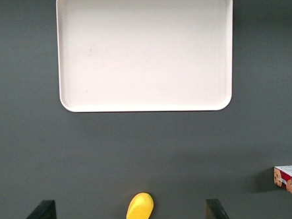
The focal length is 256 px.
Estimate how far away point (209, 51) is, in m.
0.550
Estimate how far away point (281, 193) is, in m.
0.580
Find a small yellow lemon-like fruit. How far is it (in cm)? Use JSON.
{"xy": [139, 211], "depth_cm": 52.6}
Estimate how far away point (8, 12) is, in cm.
54.4
